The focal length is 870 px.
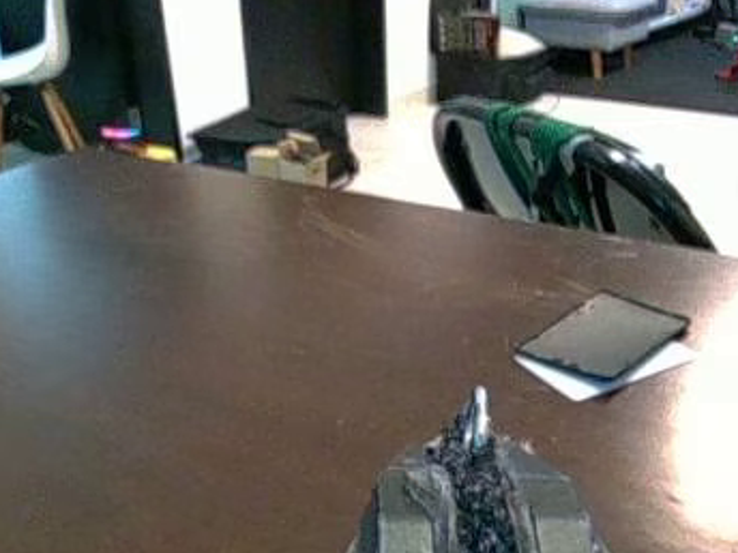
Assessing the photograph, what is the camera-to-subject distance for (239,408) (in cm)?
40.5

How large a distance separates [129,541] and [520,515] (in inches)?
10.66

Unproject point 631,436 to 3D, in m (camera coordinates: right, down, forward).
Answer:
(0.115, 0.070, 0.375)

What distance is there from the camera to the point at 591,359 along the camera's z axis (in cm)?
43.4

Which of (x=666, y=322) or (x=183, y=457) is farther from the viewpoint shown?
(x=666, y=322)

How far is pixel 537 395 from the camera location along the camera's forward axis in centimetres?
40.8

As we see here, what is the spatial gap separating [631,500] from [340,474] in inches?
4.63

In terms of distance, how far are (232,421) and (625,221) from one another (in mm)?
412

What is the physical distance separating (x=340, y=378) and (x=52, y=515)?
0.150 meters

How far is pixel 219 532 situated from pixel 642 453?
0.589 ft

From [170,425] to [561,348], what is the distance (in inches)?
7.84

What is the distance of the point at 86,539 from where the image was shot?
325 millimetres

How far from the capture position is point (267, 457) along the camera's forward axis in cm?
36.8

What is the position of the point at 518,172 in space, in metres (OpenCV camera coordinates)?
(0.130, -0.091, 0.770)

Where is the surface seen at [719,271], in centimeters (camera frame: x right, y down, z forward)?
(21.4, -0.3, 53.0)

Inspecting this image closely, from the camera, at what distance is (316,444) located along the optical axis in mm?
377

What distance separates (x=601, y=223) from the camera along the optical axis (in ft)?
2.345

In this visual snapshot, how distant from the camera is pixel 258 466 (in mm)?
364

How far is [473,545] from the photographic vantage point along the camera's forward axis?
0.083m
